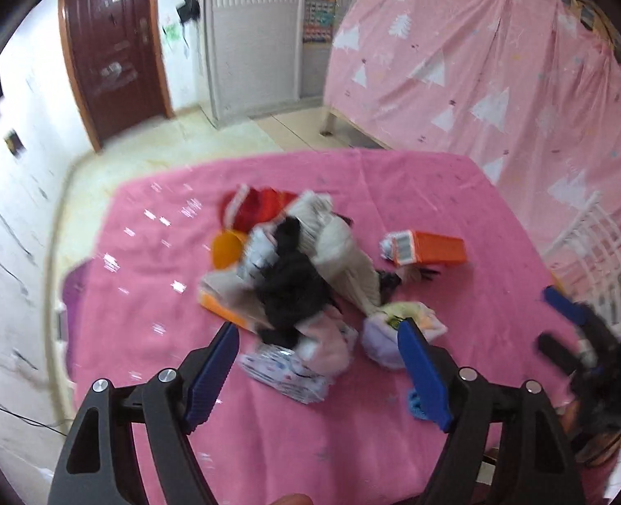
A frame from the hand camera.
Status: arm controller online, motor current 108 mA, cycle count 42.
<question>If you measured from the camera, how much farther would the orange box located at <430, 249> be than the spot located at <286, 370> (centimetres)?</question>
<answer>2.7 cm more distance.</answer>
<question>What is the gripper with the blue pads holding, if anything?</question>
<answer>Nothing, it's open</answer>
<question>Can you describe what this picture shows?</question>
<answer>A gripper with blue pads is open in front of a table with a pink cover, where a pile of crumpled cloths lies near a small orange box, with a brown door and pink patterned fabric behind.</answer>
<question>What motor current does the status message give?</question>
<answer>108 mA</answer>
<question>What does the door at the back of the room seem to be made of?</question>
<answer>It seems to be made of dark brown wood.</answer>
